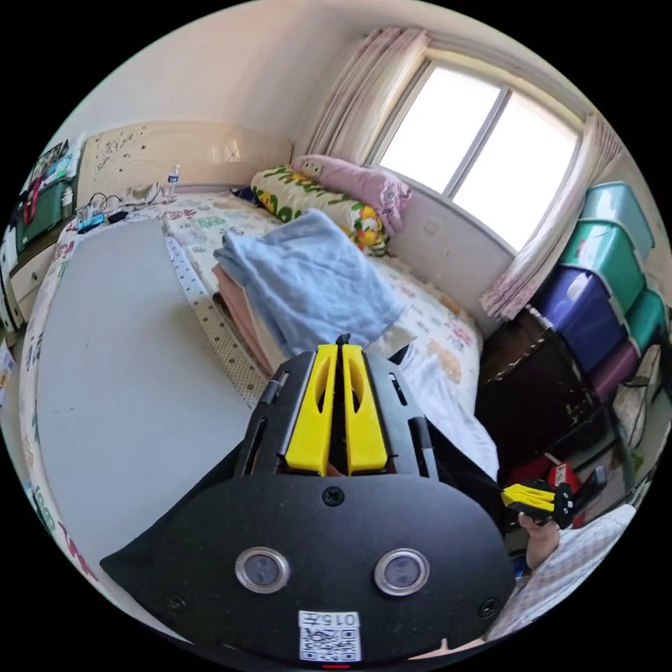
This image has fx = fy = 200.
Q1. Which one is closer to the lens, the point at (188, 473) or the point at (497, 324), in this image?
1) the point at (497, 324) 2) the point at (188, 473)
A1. 2

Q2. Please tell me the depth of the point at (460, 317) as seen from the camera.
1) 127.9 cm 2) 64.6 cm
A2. 1

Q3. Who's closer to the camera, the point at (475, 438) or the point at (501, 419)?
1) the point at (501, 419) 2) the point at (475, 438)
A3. 2

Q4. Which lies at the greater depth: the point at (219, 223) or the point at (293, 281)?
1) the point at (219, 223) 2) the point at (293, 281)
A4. 1

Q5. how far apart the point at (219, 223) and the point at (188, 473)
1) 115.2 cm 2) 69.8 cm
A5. 1

